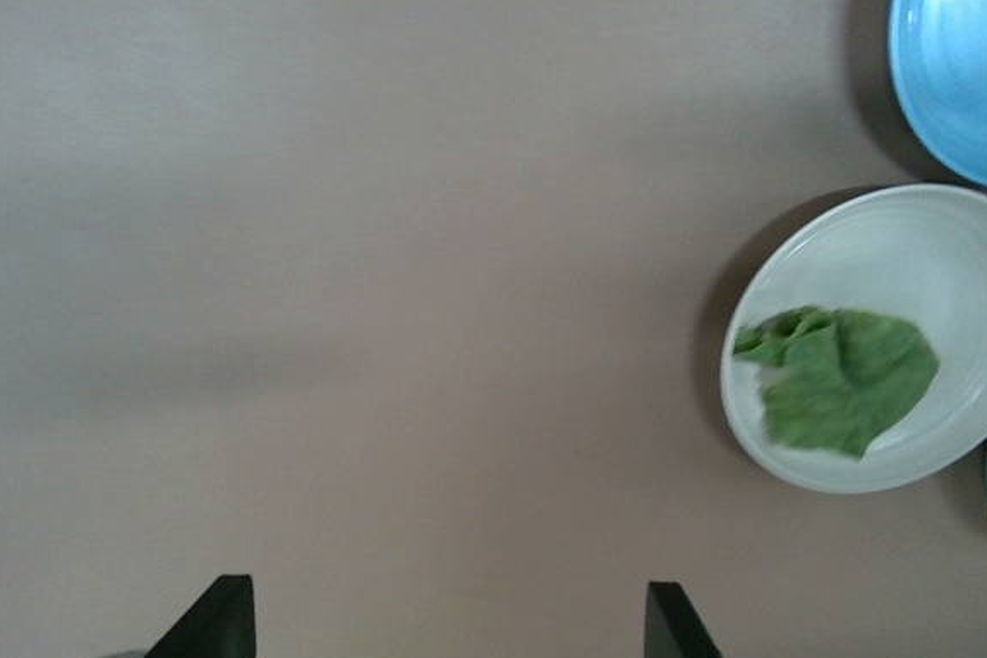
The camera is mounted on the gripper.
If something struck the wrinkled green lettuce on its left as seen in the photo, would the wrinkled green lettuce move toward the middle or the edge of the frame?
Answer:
the edge
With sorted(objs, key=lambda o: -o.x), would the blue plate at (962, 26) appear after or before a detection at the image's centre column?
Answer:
before
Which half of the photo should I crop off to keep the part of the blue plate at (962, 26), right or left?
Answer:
left
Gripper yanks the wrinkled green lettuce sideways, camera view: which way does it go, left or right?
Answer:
left
